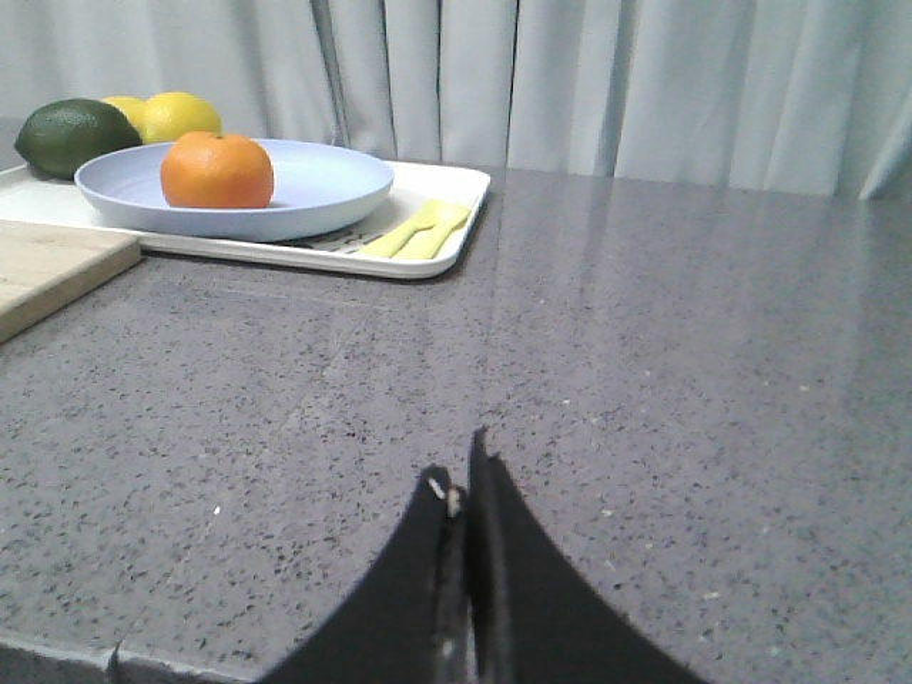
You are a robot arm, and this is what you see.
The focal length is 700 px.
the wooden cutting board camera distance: 0.386 meters.
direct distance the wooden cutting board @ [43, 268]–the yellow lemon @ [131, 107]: 0.273 meters.
